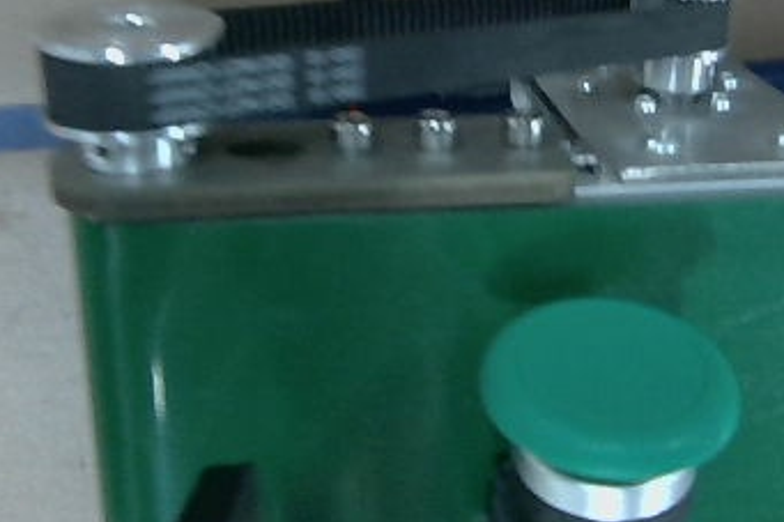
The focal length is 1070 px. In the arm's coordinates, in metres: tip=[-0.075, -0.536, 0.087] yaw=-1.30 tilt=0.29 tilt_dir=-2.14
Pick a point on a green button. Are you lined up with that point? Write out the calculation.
Green button: at (610, 396)
Going straight down, the gripper lands at: (549, 492)
Error right in the image ≈ 0.010 m
Error up in the image ≈ 0.014 m
Image right, in the arm's axes = (cos(yaw), sin(yaw)) = (cos(-1.30), sin(-1.30)) = (0.267, -0.964)
Image up, in the arm's axes = (-sin(yaw), cos(yaw)) = (0.964, 0.267)
Move = error right × image right + error up × image up = 0.010 × (0.267, -0.964) + 0.014 × (0.964, 0.267) = (0.016, -0.006) m
Target = tip + move = (-0.075, -0.536) + (0.016, -0.006) = (-0.059, -0.542) m
Distance to move = √(0.016² + (-0.006)²) = 0.017 m
Lined up (within 0.02 m)? 0.017 < 0.02, so yes
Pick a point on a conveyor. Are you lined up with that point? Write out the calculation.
Conveyor: at (300, 362)
Going straight down, the gripper lands at: (549, 492)
Error right in the image ≈ -0.035 m
Error up in the image ≈ 0.012 m
Image right, in the arm's axes = (cos(yaw), sin(yaw)) = (cos(-1.30), sin(-1.30)) = (0.267, -0.964)
Image up, in the arm's axes = (-sin(yaw), cos(yaw)) = (0.964, 0.267)
Move = error right × image right + error up × image up = -0.035 × (0.267, -0.964) + 0.012 × (0.964, 0.267) = (0.002, 0.037) m
Target = tip + move = (-0.075, -0.536) + (0.002, 0.037) = (-0.073, -0.499) m
Distance to move = √(0.002² + 0.037²) = 0.037 m
Lined up (within 0.02 m)? 0.037 ≥ 0.02, so no
